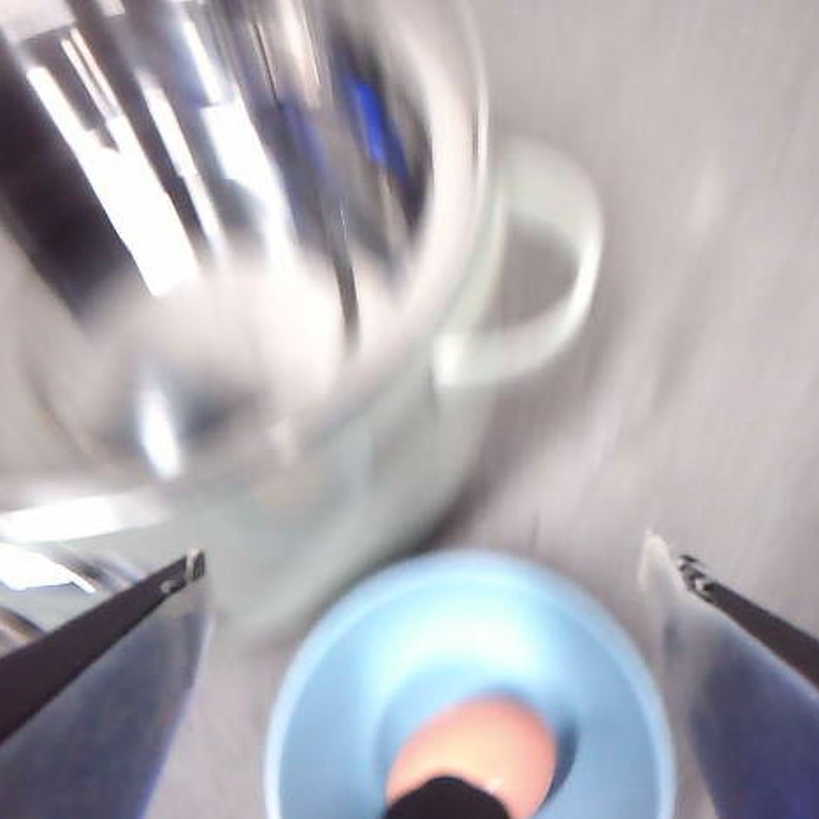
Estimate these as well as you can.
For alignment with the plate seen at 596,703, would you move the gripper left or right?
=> Right.
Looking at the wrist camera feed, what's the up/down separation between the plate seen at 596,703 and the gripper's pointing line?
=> 11.6 cm down.
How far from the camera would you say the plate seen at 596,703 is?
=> 27.1 cm.
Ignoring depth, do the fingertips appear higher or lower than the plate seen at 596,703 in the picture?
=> Higher.
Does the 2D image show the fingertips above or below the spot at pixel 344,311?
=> Below.
